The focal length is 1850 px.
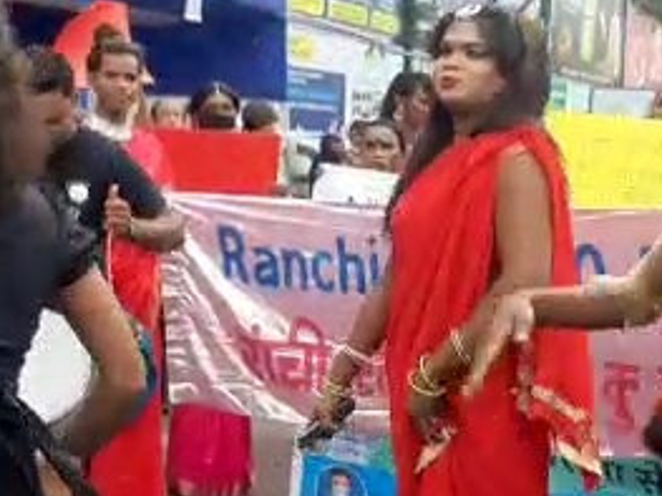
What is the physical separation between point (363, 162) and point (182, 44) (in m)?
1.50

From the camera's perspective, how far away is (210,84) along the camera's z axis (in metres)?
9.85

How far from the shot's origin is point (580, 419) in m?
3.75

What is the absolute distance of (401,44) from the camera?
31.7 meters

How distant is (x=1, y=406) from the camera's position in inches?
97.5

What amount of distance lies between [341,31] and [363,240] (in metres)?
21.8

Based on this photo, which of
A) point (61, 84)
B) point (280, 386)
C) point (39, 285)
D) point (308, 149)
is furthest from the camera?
point (308, 149)

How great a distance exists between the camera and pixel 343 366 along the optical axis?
12.7 feet

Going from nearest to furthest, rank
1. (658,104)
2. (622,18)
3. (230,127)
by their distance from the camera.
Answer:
(658,104), (230,127), (622,18)

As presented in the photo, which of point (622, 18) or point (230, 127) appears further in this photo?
point (622, 18)

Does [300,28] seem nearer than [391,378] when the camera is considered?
No

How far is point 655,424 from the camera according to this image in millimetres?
2557

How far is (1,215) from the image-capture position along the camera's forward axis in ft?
7.90

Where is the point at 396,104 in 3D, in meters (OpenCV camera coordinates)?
(0.32, -0.69, 8.92)

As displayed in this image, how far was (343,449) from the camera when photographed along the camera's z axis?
6.01m

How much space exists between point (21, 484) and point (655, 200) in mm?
4259

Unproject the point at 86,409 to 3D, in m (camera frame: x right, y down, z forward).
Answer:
(-0.37, 0.25, 2.83)

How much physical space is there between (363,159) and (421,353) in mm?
5220

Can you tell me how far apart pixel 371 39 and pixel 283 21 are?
1933 cm

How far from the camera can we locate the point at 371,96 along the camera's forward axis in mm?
28521

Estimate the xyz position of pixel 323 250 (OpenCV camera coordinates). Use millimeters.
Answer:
(-24, 8, 5907)

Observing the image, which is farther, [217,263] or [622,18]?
[622,18]

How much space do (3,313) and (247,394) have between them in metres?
3.66
